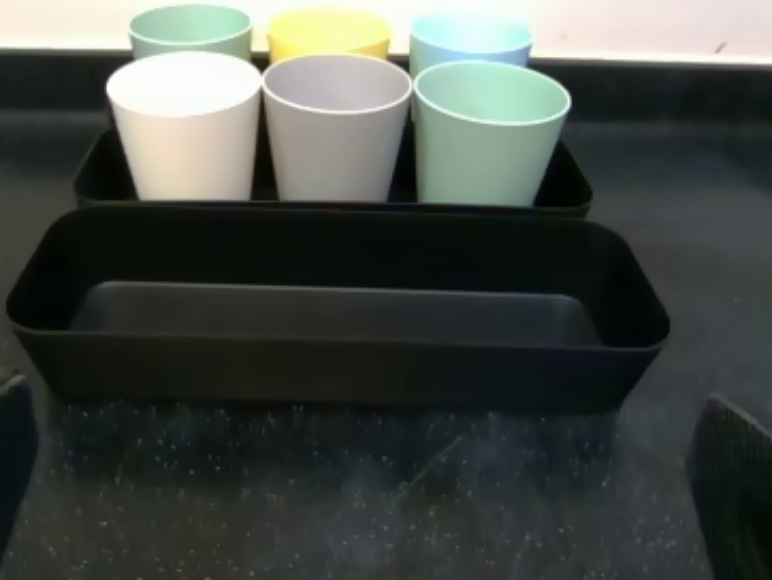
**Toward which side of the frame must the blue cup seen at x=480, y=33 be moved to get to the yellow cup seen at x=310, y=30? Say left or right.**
left

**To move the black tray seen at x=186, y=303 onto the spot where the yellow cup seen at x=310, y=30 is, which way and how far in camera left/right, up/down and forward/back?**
5.8cm to the right, 15.7cm up, 9.6cm forward

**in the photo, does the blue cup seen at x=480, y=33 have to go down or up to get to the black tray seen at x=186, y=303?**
down

